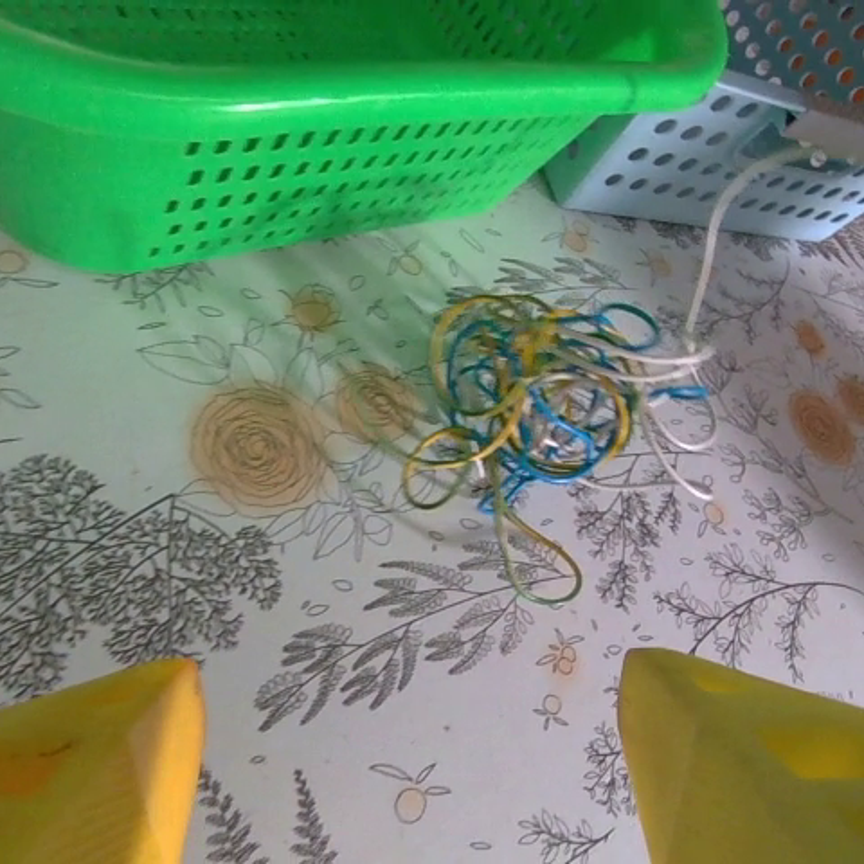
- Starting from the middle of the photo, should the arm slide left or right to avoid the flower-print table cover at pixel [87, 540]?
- right
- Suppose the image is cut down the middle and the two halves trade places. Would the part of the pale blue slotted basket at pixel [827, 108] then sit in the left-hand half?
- yes
